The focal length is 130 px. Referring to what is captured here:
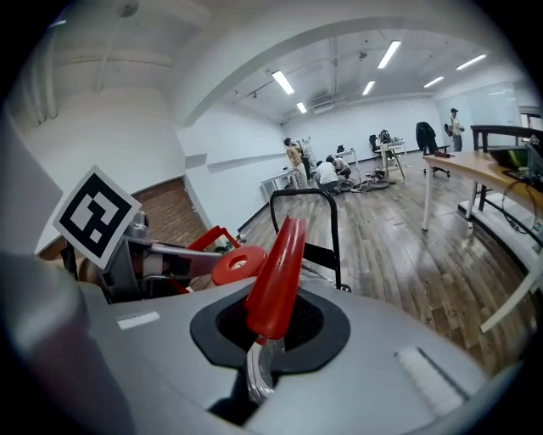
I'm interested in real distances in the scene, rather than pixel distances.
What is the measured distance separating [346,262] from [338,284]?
52.7 cm

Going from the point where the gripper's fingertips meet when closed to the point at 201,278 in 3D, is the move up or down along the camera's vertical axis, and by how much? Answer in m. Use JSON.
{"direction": "down", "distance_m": 0.845}

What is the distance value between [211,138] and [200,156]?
767mm

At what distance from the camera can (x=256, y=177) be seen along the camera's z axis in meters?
3.436

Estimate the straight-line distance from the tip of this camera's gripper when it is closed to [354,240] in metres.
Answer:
1.457

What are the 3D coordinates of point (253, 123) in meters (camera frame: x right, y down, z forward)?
(-0.667, -2.929, 3.562)

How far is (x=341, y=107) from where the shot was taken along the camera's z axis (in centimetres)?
424.4

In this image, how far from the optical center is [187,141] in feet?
4.858

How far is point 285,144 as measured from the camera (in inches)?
128.98

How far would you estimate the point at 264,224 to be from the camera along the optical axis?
2556 mm

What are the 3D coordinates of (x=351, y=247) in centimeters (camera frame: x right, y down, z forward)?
(80.0, 33.8, 117.7)

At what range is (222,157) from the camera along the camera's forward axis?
2391 millimetres

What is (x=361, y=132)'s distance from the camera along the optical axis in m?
4.398

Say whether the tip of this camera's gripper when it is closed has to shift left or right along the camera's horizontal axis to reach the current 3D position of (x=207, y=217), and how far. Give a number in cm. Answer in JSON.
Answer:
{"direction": "left", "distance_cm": 103.3}

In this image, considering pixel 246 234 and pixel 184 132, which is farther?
pixel 246 234

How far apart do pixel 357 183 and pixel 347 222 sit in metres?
1.658

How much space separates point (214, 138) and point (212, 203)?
1.396 meters

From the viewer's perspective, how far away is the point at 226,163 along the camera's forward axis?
8.100ft

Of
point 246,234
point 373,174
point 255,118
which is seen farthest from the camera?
point 255,118

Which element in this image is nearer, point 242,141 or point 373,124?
point 242,141

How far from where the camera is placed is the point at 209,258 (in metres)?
0.141

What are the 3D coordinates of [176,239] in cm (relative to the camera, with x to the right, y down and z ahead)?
(-137.6, 34.4, 153.7)

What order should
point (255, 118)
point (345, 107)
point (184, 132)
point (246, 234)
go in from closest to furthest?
point (184, 132)
point (246, 234)
point (255, 118)
point (345, 107)

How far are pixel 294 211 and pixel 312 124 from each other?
16.896 feet

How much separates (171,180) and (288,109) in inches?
213.66

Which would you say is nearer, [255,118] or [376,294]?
[376,294]

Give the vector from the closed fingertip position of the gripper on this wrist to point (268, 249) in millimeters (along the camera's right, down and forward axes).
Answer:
(-69, 422, 1613)
